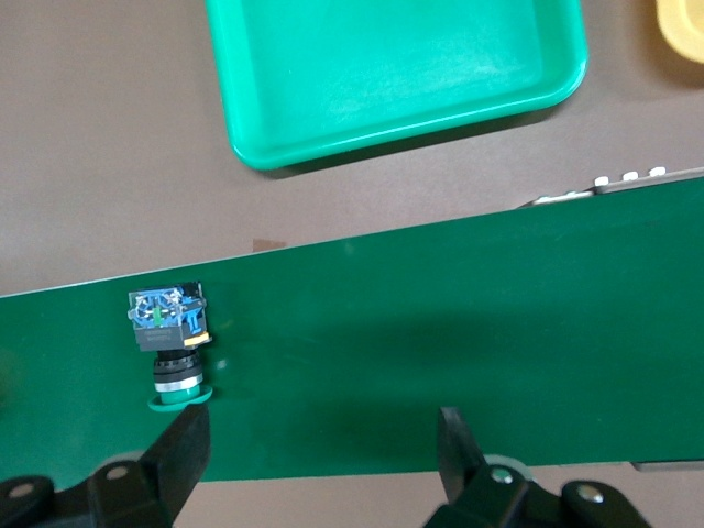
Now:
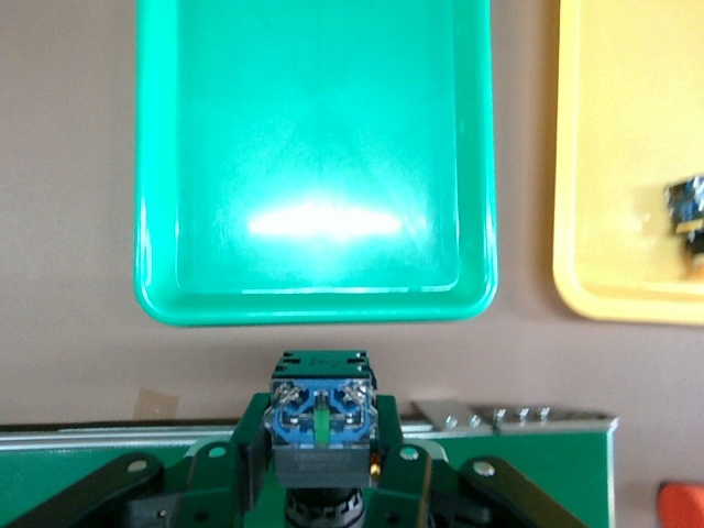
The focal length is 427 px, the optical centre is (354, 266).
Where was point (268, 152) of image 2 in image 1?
out of view
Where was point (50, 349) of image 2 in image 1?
[179, 217]
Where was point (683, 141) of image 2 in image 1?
out of view
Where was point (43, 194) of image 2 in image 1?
[149, 88]
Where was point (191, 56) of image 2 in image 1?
out of view
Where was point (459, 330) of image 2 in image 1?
[550, 127]
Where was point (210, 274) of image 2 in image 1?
[293, 124]
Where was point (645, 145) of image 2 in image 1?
out of view
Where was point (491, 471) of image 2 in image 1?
on the gripper
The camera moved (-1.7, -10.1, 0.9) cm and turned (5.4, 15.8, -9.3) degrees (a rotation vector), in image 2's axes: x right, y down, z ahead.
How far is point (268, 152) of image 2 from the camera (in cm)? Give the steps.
In image 1: out of view, so can't triangulate
Depth: about 32.1 cm
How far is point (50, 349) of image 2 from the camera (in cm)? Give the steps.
In image 1: (179, 217)
Lens distortion: small
Corrected for the turn = (179, 217) rotated by (-5.4, -15.8, 9.3) degrees = (32, 210)
Disparity in y = 210 - 349 = -139 px
Pixels from centre = 210 - 266 = -56 px
Depth = (focal length * move down - pixels from centre * move ahead) / disparity = (427 * (-10.1) - (-56) * 0.9) / (-139) = (-4312.7 - (-50.4)) / (-139) = -4262.3 / (-139) = 30.7 cm
